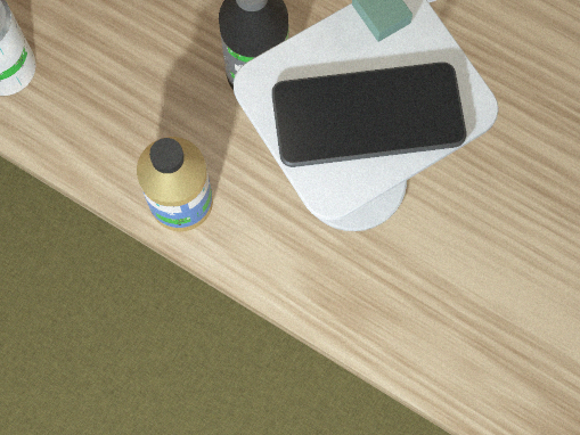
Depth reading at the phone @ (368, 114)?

0.981m

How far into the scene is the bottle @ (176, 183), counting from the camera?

1.091m

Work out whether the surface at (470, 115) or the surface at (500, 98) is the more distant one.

the surface at (500, 98)

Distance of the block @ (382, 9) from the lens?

0.996m

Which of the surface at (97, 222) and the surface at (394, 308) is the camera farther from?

the surface at (97, 222)

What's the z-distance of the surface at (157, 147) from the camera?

1.072m

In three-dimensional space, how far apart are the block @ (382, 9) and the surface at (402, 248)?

0.290m

